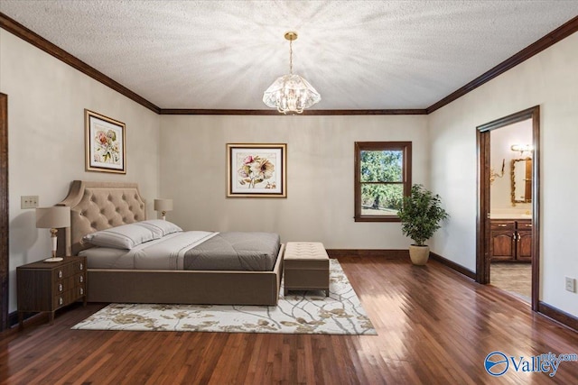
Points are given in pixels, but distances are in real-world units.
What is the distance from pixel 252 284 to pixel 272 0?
252cm

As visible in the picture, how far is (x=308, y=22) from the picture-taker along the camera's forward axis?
2.70 meters

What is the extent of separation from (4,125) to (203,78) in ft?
7.01

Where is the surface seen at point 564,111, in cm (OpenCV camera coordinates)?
(249, -74, 281)

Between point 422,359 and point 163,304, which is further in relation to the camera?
point 163,304

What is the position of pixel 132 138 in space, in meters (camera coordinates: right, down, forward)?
(-2.42, -0.84, 4.80)

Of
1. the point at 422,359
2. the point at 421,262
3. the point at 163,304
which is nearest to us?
the point at 422,359

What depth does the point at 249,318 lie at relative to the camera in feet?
9.52

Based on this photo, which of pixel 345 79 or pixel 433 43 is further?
pixel 345 79

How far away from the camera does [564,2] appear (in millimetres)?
2391

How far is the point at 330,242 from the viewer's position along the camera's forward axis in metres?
5.69

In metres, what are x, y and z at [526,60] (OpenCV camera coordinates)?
(2.49, -1.39, 3.27)

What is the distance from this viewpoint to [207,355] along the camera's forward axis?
2.27 m

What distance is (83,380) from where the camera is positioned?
1.97 meters

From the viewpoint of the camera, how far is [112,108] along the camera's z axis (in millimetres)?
4285

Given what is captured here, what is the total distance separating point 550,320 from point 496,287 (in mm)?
1078

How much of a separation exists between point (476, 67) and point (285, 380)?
3.88 meters

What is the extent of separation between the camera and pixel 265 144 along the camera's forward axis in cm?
564

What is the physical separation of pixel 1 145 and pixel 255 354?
2722 mm

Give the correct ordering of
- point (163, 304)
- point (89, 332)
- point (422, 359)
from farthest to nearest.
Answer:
point (163, 304), point (89, 332), point (422, 359)

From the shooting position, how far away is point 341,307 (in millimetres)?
3178

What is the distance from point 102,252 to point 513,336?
392 cm

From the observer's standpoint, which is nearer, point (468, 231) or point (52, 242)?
point (52, 242)
